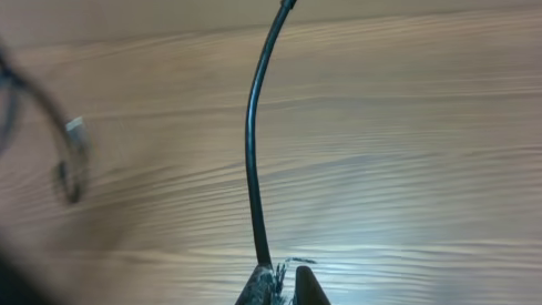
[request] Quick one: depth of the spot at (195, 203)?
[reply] about 49.3 cm
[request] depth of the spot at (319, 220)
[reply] about 45.5 cm
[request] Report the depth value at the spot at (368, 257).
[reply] about 42.5 cm
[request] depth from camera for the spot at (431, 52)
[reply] about 54.1 cm
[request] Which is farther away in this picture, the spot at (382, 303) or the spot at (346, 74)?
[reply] the spot at (346, 74)
